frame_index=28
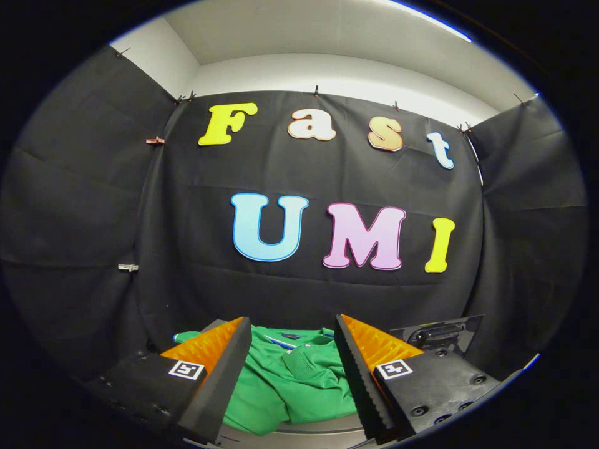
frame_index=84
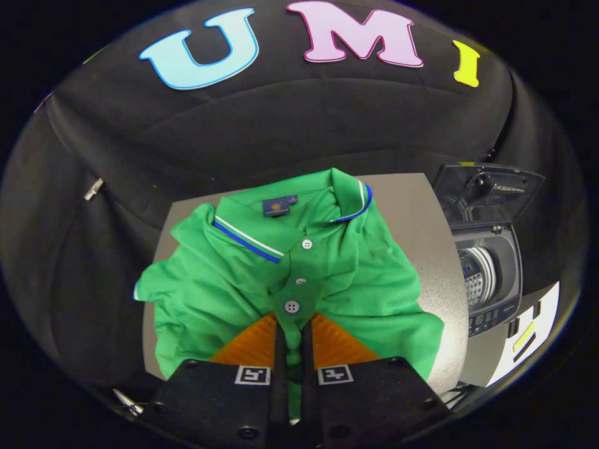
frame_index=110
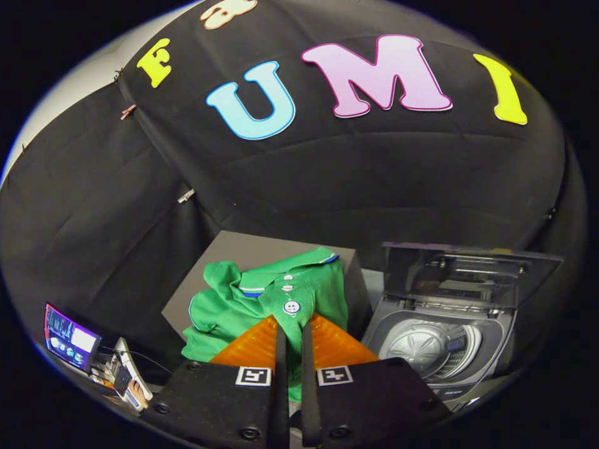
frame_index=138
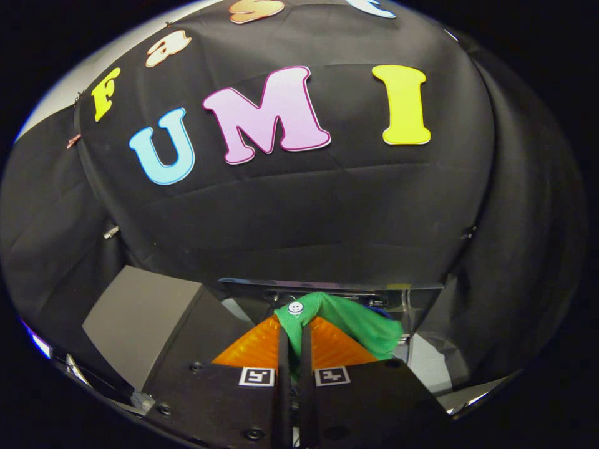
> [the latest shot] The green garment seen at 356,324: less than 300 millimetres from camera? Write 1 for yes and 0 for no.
1
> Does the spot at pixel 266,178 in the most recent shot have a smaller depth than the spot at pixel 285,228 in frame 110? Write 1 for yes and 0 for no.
1
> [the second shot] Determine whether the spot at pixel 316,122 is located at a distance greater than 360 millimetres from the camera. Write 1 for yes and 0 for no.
1
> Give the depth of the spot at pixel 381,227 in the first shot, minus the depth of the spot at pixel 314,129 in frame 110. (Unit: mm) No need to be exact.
254 millimetres
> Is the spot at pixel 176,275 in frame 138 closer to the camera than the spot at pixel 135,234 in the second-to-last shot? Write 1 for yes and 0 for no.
0
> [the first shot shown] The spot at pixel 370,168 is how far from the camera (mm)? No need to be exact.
885 millimetres
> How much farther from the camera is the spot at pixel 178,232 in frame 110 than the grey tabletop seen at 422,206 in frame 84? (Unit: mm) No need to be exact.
844 millimetres
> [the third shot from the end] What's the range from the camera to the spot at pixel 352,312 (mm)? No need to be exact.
140 millimetres
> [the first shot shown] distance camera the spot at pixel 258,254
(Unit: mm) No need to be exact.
862 millimetres
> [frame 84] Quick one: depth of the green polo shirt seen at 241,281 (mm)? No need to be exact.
183 millimetres
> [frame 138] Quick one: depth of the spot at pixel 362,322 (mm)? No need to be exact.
126 millimetres
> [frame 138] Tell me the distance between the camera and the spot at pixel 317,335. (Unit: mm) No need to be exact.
103 millimetres
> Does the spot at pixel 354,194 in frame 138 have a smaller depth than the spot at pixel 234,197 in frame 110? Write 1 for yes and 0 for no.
1
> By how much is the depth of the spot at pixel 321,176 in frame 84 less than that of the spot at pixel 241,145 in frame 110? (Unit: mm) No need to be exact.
483 millimetres
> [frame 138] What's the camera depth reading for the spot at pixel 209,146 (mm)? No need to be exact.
594 millimetres
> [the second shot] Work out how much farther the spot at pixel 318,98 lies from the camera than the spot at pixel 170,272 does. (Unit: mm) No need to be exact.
299 millimetres
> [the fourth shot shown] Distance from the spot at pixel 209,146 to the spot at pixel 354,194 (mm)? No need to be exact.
533 millimetres
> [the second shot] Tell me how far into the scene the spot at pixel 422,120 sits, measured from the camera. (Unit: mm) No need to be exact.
547 millimetres
